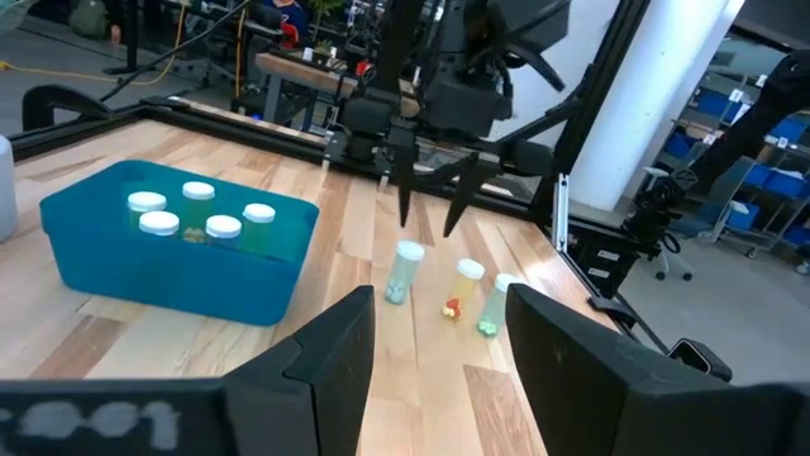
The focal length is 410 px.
remaining end effector advance to the basket located at [166, 274]?
1. 13cm
2. 9cm
3. 25cm
4. 18cm
Answer: 4
Right or left: which way to slide the gripper toward the basket located at [166, 274]?
1. left
2. right
Answer: 1
Tell the distance of the fingers tips to the pill bottles located at [405, 271].
1. 17cm
2. 30cm
3. 10cm
Answer: 2
